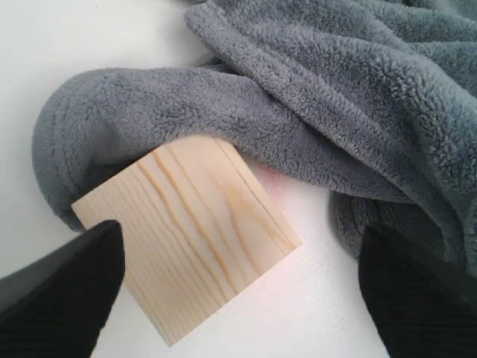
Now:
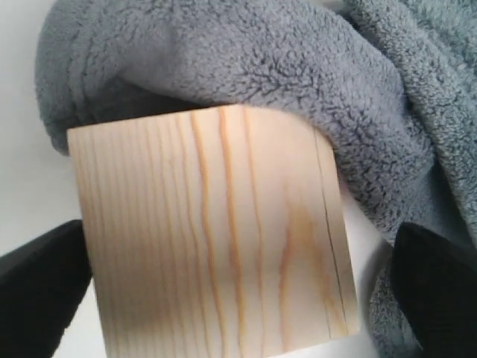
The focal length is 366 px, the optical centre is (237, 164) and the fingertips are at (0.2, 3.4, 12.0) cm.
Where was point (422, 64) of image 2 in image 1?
[264, 69]
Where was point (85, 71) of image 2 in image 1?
[69, 170]
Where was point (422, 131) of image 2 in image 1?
[283, 108]
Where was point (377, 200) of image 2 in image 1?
[277, 160]
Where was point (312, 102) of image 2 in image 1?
[198, 124]
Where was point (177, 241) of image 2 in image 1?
[163, 240]
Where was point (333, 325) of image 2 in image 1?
[281, 245]
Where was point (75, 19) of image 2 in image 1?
[48, 142]
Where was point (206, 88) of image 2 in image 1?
[140, 144]
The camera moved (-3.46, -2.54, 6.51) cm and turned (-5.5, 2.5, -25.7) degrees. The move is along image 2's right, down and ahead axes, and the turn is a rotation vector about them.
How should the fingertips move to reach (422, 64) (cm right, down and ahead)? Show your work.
Match in image 1: (264, 69)
Lens distortion: small
Without the rotation = (264, 69) rotated by (5.5, -2.5, 25.7) degrees = (296, 50)
Shift in x = 296 - 422 = -126 px
Pixels from centre = 296 - 237 = 59 px
Depth = (focal length · move right - pixels from centre · move ahead) / shift = (366 · (-3.46) - 59 · 6.51) / (-126) = (-1266.36 - 384.09) / (-126) = -1650.45 / (-126) = 13.1 cm
Right of the camera = (x - centre x) · depth / focal length = (422 - 237) · 13.1 / 366 = 6.6 cm
Down from the camera = (y - centre y) · depth / focal length = (64 - 164) · 13.1 / 366 = -3.6 cm
Offset = (right, down, depth) - fingertips = (6.6, -3.6, 13.1) - (0.2, 3.4, 12.0) = (6.4, -7.0, 1.1) cm
Would closing now pinch that exact spot? no
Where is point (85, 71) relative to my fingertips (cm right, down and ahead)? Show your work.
Match in image 1: (69, 170)
Lens distortion: small
Without the rotation = (69, 170) rotated by (5.5, -2.5, 25.7) degrees = (70, 56)
Shift in x = 70 - 85 = -15 px
Pixels from centre = 70 - 237 = -167 px
Depth = (focal length · move right - pixels from centre · move ahead) / shift = (366 · (-3.46) - (-167) · 6.51) / (-15) = (-1266.36 - (-1087.17)) / (-15) = -179.19 / (-15) = 11.9 cm
Right of the camera = (x - centre x) · depth / focal length = (85 - 237) · 11.9 / 366 = -4.9 cm
Down from the camera = (y - centre y) · depth / focal length = (71 - 164) · 11.9 / 366 = -3.0 cm
Offset = (right, down, depth) - fingertips = (-4.9, -3.0, 11.9) - (0.2, 3.4, 12.0) = (-5.1, -6.4, -0.1) cm
Would closing now pinch that exact spot? no
